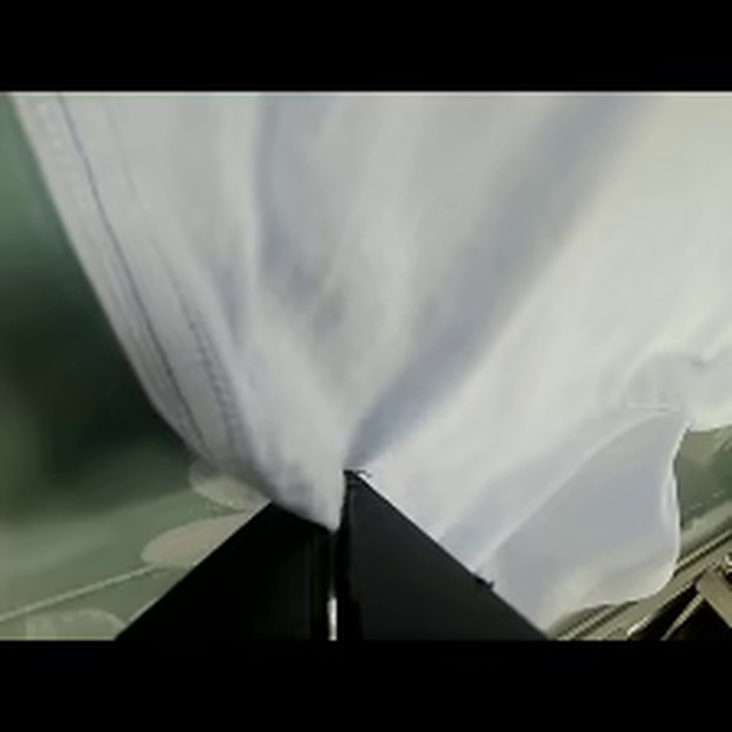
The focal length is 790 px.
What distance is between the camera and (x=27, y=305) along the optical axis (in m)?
0.107

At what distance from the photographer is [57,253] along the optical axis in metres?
0.105

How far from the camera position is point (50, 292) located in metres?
0.108

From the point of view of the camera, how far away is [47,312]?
109 millimetres

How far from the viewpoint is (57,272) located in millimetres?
107

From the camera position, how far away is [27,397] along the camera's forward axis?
11.7 cm
